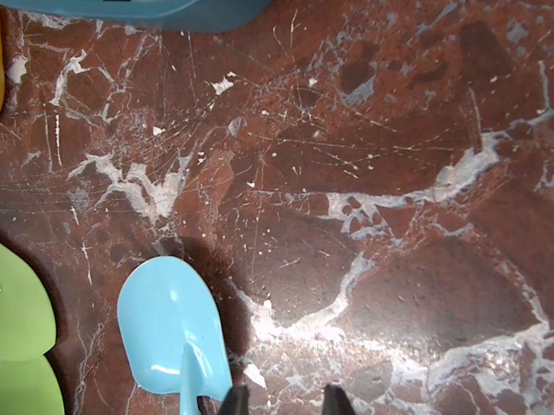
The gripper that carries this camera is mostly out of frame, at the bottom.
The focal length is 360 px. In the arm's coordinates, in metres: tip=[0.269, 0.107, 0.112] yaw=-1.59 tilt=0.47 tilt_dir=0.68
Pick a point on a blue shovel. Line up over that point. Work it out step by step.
Blue shovel: at (170, 327)
Spot straight below the gripper: (348, 272)
Error right in the picture ~ -0.109 m
Error up in the picture ~ -0.043 m
Picture right, in the arm's axes = (cos(yaw), sin(yaw)) = (cos(-1.59), sin(-1.59)) = (-0.019, -1.000)
Picture up, in the arm's axes = (-sin(yaw), cos(yaw)) = (1.000, -0.019)
Move = error right * picture right + error up * picture up = -0.109 * (-0.019, -1.000) + (-0.043) * (1.000, -0.019) = (-0.041, 0.110) m
Goal = tip + move = (0.269, 0.107) + (-0.041, 0.110) = (0.228, 0.217) m
Length of the move = sqrt((-0.041)**2 + 0.110**2) = 0.117 m
Lined up already (within 0.02 m)? 0.117 >= 0.02, so no
